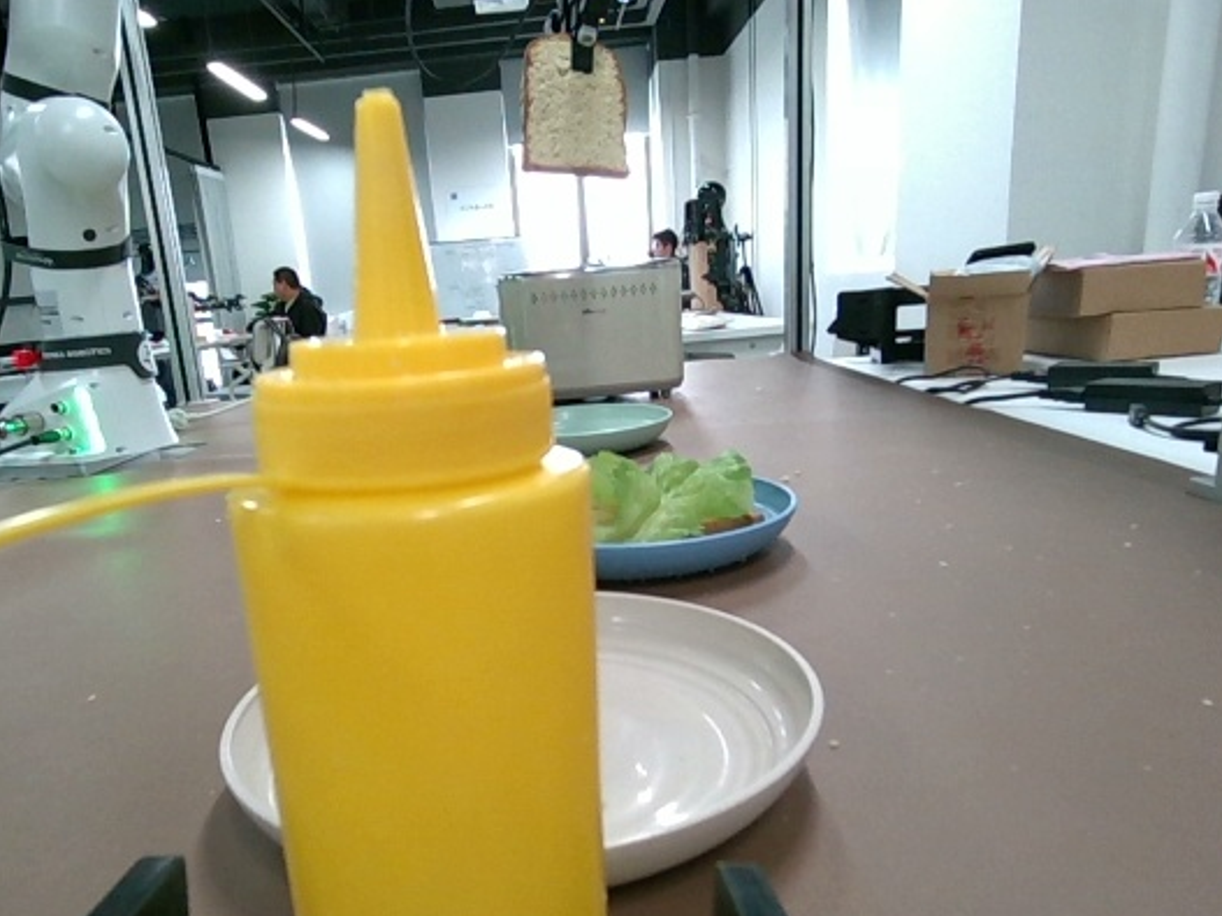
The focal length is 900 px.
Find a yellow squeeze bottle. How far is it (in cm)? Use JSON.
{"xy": [411, 534], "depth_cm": 9.7}
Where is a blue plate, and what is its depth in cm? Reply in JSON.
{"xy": [701, 553], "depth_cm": 46.7}
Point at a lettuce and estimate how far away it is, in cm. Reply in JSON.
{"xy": [664, 499], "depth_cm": 52.5}
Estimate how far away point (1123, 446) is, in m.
0.739
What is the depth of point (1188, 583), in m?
0.419
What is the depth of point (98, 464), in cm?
101.2
